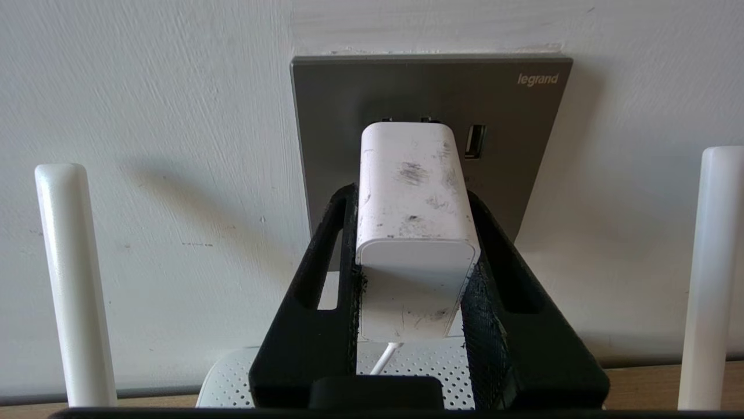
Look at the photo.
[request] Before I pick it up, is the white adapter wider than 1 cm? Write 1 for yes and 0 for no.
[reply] 1
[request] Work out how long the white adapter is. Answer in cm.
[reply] ~6.6 cm
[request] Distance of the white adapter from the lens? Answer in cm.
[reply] ~9.0 cm
